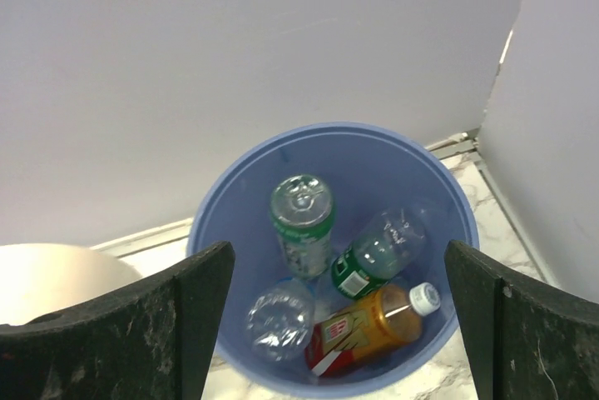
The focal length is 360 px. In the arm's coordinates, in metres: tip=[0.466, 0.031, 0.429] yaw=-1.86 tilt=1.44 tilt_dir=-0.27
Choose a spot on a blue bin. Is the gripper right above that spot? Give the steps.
Blue bin: at (381, 172)
Where the gripper would land: (373, 358)
Gap right in the image ≈ 0.020 m
Gap up in the image ≈ 0.172 m
Image right, in the arm's axes = (cos(yaw), sin(yaw)) = (cos(-1.86), sin(-1.86)) = (-0.285, -0.958)
Image up, in the arm's axes = (-sin(yaw), cos(yaw)) = (0.958, -0.285)
Move = gap right × image right + gap up × image up = 0.020 × (-0.285, -0.958) + 0.172 × (0.958, -0.285) = (0.159, -0.068) m
New position = tip + move = (0.466, 0.031) + (0.159, -0.068) = (0.625, -0.037) m
Distance to move = √(0.159² + (-0.068)²) = 0.173 m
Lined up (within 0.02 m)? 0.173 ≥ 0.02, so no
